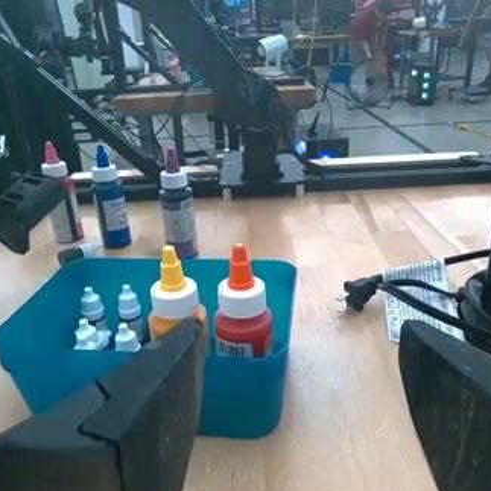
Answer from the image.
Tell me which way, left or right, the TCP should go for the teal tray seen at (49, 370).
left
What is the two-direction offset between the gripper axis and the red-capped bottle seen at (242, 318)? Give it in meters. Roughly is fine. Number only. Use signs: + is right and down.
-0.02, 0.06
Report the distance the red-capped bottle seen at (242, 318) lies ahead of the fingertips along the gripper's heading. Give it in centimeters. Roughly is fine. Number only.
15
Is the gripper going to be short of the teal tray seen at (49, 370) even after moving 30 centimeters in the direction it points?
No.
